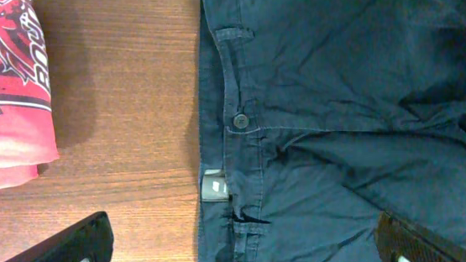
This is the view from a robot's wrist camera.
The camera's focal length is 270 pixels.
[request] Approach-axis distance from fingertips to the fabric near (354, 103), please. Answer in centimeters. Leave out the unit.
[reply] 23.2
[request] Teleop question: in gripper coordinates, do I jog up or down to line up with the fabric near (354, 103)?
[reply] down
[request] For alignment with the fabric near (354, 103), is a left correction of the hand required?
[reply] nope
